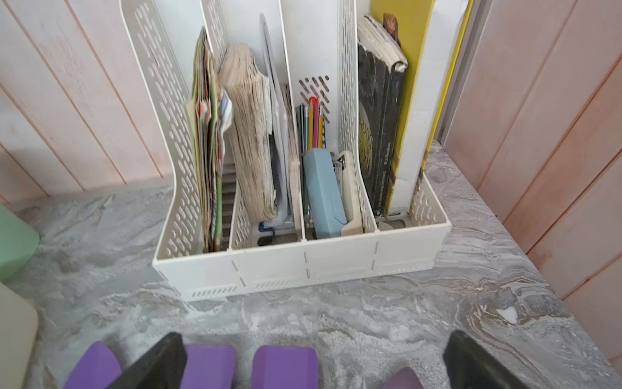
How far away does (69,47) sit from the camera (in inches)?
15.11

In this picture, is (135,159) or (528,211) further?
(135,159)

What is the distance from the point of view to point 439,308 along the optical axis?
0.33m

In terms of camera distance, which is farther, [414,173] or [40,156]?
[40,156]

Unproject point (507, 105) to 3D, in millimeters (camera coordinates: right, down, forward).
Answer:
(289, -122, 387)

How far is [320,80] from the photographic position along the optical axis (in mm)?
429

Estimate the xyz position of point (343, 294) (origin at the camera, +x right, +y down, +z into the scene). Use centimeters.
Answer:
(4.3, 11.9, 35.1)

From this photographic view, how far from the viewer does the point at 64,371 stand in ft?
1.07

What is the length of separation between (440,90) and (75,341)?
1.640ft

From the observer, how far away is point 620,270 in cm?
28.1

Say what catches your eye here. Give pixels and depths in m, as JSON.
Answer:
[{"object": "yellow book", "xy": [401, 15], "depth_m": 0.268}]

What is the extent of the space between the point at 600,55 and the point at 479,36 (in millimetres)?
177

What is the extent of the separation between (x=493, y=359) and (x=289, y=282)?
0.961ft

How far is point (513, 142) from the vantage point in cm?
39.0

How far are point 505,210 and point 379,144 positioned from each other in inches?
10.50

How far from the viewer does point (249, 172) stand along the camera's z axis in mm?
351

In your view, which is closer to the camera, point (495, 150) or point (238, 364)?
point (238, 364)

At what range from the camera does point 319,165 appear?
362mm
